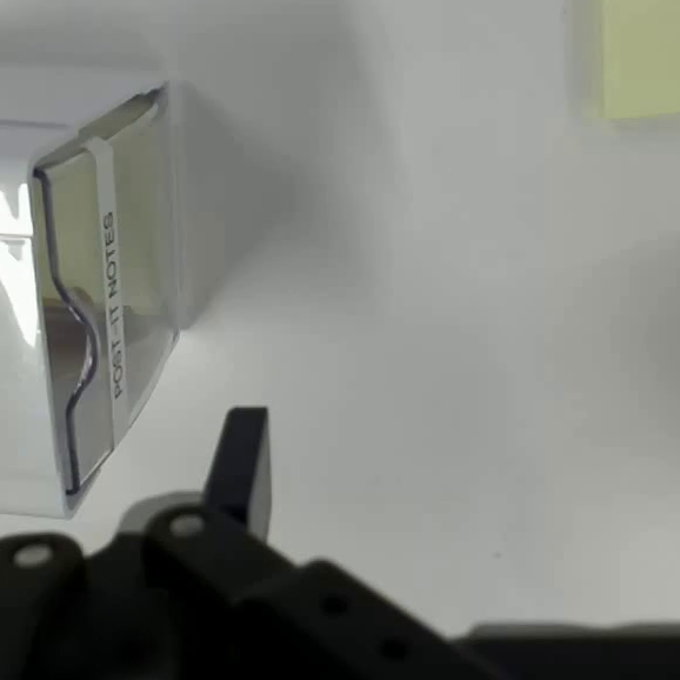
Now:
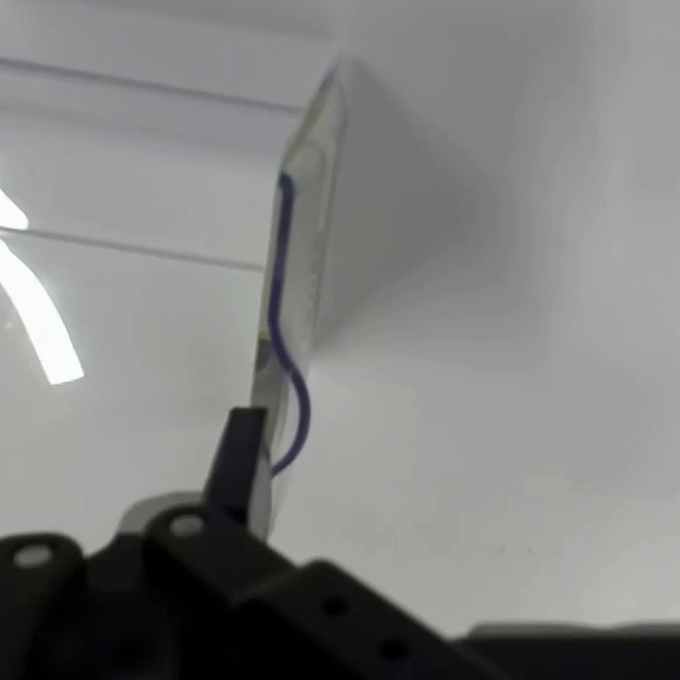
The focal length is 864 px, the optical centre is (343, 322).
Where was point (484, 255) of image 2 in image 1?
[313, 229]
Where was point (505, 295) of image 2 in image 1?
[336, 260]
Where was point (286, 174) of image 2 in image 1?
[39, 168]
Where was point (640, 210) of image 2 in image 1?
[429, 180]
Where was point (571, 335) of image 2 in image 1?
[395, 288]
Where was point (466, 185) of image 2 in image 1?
[288, 174]
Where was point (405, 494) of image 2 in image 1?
[288, 436]
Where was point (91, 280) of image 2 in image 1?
out of view
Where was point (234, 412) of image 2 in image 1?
on the gripper
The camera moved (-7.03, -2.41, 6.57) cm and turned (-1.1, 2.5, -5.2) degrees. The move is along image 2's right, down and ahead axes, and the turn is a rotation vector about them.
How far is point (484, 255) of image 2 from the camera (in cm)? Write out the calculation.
Match in image 1: (313, 229)
Lens distortion: small
Without the rotation = (313, 229) rotated by (1.1, -2.5, 5.2) degrees = (284, 208)
Parallax in x = 284 - 484 = -200 px
Pixels from centre = 284 - 343 = -59 px
Depth = (focal length * move right - pixels from centre * move ahead) / parallax = (864 * (-7.03) - (-59) * 6.57) / (-200) = (-6073.92 - (-387.63)) / (-200) = -5686.29 / (-200) = 28.4 cm
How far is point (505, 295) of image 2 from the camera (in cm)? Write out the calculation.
Match in image 1: (336, 260)
Lens distortion: small
Without the rotation = (336, 260) rotated by (1.1, -2.5, 5.2) degrees = (305, 241)
Parallax in x = 305 - 505 = -200 px
Pixels from centre = 305 - 343 = -38 px
Depth = (focal length * move right - pixels from centre * move ahead) / parallax = (864 * (-7.03) - (-38) * 6.57) / (-200) = (-6073.92 - (-249.66)) / (-200) = -5824.26 / (-200) = 29.1 cm
